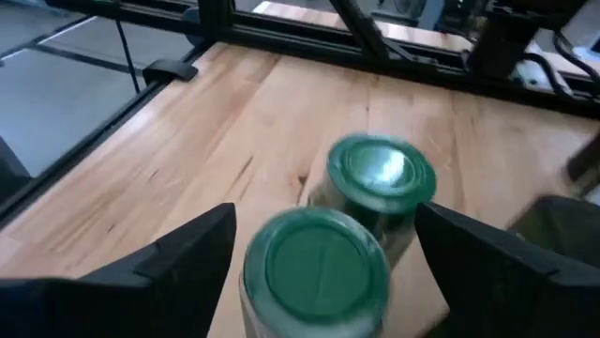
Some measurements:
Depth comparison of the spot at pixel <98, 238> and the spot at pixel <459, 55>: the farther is the spot at pixel <459, 55>.
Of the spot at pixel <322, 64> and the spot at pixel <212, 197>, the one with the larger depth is the spot at pixel <322, 64>.
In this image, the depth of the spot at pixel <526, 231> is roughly 16 centimetres.
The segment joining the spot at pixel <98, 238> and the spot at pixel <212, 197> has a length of 8 centimetres.
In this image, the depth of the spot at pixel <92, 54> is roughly 182 centimetres.
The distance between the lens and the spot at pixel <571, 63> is 40 centimetres.
